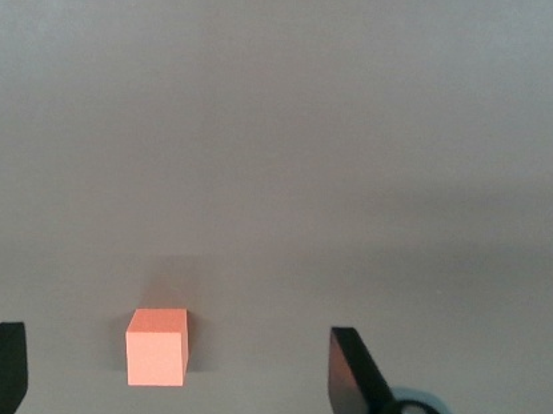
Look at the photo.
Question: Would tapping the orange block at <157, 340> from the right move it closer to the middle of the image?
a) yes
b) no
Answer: b

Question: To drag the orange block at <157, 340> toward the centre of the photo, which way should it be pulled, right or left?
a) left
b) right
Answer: b

